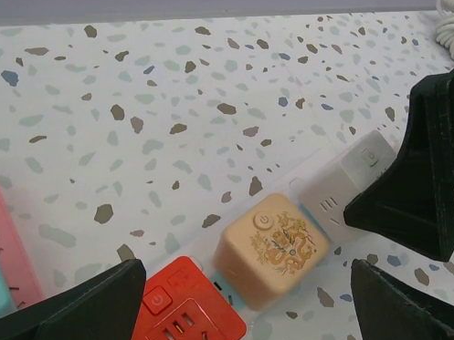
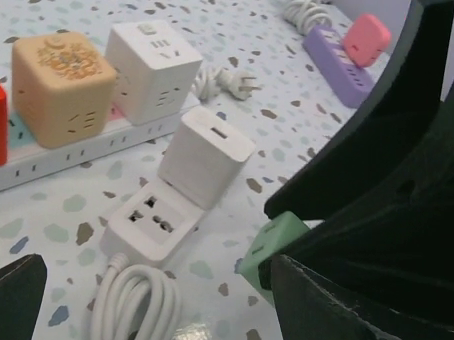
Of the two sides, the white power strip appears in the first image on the right.
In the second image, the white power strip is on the left.
